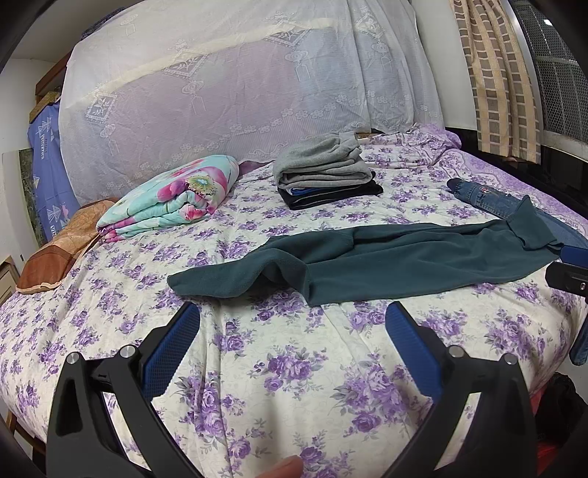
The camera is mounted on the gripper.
How far from the camera would you say the floral bedspread located at (287, 371) is?
Answer:
176 millimetres
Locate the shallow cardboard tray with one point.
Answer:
can't see any shallow cardboard tray
